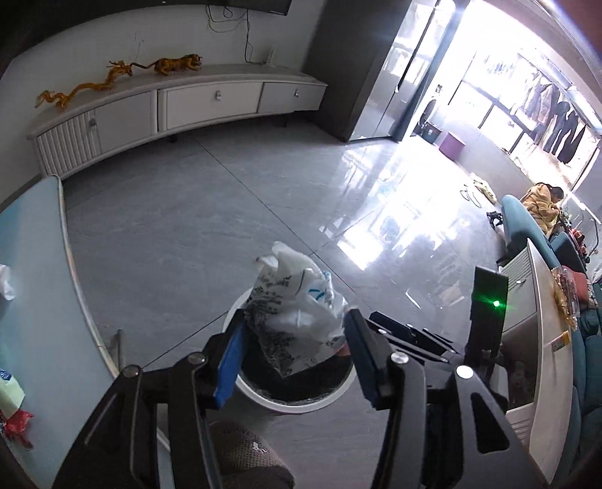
Which one is less deep in the scene, point [193, 339] or point [212, 359]?

point [212, 359]

Which is the far one, point [408, 357] or point [234, 325]?

point [234, 325]

Compute the depth of the white bag at [301, 316] in camera coordinates.

0.115 meters

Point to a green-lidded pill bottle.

I can't find the green-lidded pill bottle in this picture.

